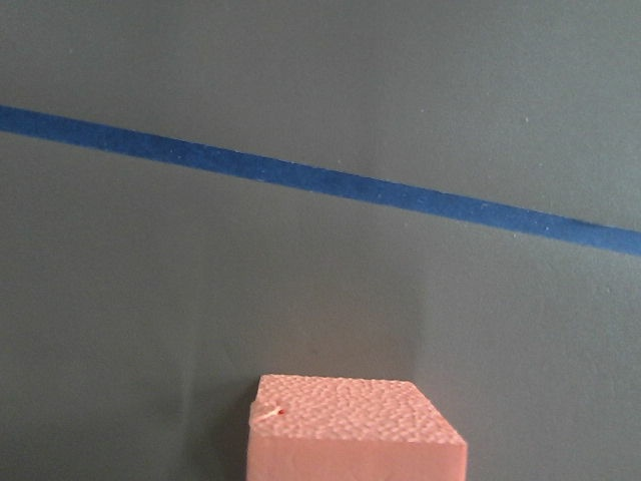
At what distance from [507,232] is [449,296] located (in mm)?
35

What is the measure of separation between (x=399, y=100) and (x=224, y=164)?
2.91 inches

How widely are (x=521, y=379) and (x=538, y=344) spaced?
0.052 ft

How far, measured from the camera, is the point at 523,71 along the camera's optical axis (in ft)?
0.620

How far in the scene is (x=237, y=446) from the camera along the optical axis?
180 millimetres

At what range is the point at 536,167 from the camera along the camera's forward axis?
0.189 meters

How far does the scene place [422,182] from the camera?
7.33 inches

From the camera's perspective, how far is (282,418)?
5.36 inches

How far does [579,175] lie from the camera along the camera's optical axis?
0.190m

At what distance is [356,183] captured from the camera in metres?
0.184

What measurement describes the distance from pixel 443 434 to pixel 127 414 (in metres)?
0.118

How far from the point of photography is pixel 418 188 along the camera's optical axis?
0.610 feet

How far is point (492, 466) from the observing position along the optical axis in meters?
0.186

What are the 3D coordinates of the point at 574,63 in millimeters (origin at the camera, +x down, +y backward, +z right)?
(-73, -190, 104)

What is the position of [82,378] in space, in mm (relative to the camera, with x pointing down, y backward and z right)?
(52, -177, -91)

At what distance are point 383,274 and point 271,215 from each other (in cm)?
5.0

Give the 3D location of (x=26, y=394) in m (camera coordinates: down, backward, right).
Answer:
(0.058, -0.175, -0.111)

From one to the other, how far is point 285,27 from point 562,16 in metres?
0.114
